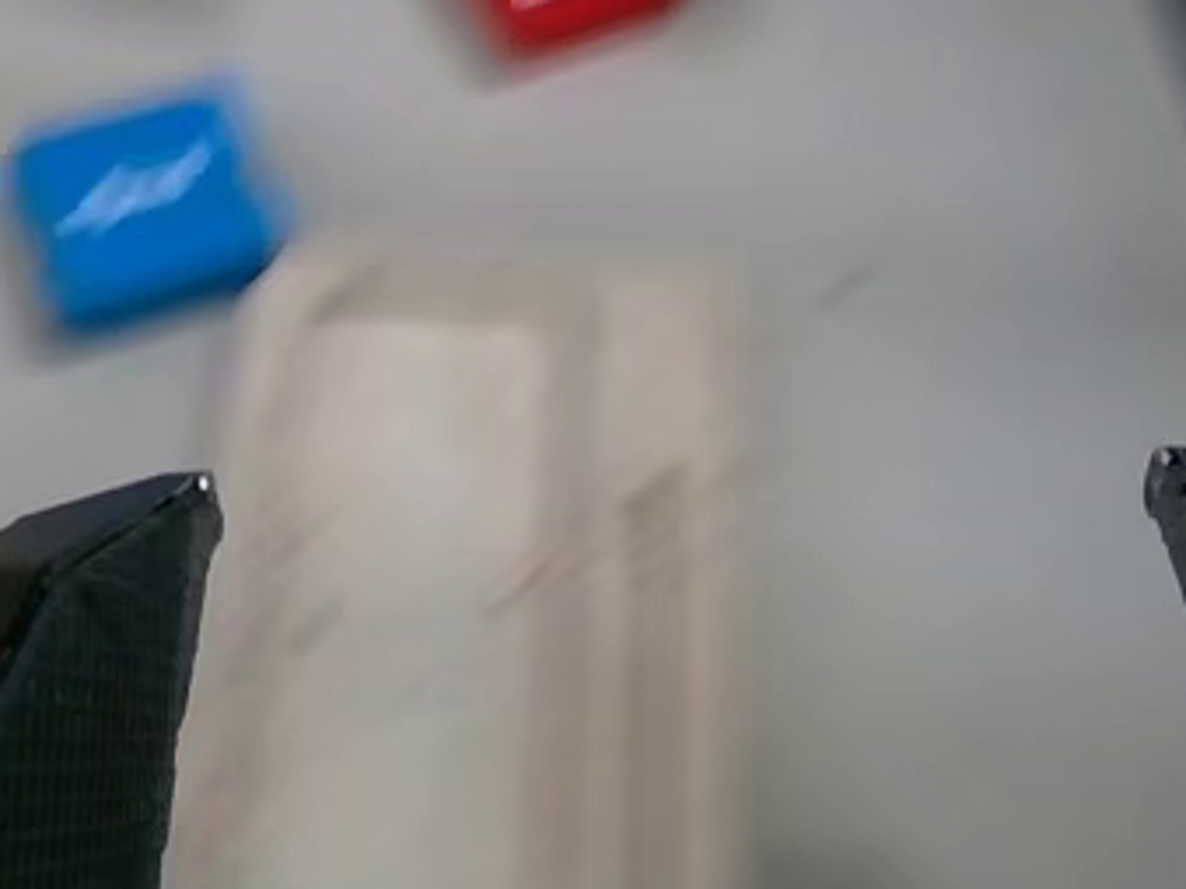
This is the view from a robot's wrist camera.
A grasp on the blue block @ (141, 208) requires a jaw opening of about 0.03 m.
